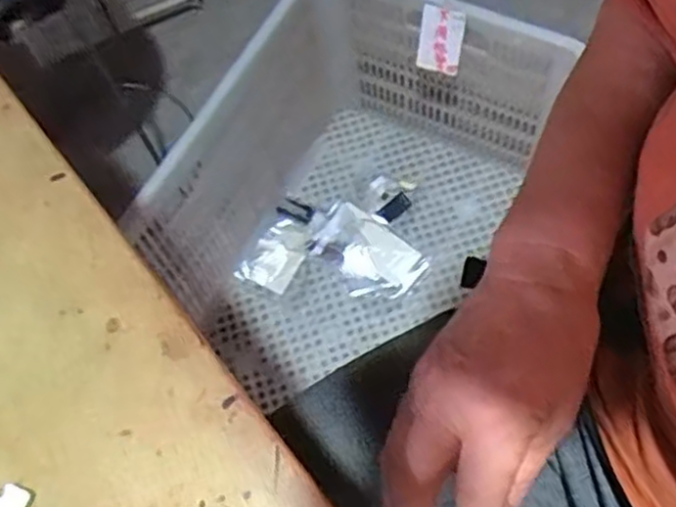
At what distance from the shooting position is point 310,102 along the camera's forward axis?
3.804 feet

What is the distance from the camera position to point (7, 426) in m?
0.322

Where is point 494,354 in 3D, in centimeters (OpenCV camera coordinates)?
(6.6, 4.3, 30.3)

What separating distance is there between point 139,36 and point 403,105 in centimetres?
59.0

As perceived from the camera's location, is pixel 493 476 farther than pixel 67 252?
No

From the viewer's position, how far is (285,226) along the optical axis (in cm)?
118.9

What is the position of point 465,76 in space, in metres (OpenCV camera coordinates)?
(0.184, -0.256, 1.043)

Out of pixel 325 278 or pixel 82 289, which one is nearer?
pixel 82 289

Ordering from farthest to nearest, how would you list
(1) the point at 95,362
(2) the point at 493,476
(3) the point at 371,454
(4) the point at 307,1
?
(4) the point at 307,1, (3) the point at 371,454, (1) the point at 95,362, (2) the point at 493,476

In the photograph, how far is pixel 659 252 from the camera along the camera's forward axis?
1.024 feet

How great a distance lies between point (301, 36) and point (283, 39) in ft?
0.128

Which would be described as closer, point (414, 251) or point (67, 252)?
point (67, 252)

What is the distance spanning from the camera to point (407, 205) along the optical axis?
1.207 meters

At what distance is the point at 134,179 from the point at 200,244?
1.446ft

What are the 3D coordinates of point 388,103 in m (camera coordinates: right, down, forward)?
(0.089, -0.262, 1.262)

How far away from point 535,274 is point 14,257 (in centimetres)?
24.7

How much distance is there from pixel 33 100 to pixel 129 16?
440 mm

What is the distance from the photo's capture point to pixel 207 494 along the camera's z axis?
0.976 feet

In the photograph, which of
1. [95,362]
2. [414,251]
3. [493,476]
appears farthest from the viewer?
[414,251]

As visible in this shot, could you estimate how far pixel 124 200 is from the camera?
1.503 metres

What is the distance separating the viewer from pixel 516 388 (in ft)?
0.957

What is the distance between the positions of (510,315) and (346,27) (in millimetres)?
878

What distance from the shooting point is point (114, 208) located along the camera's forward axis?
152.0 cm
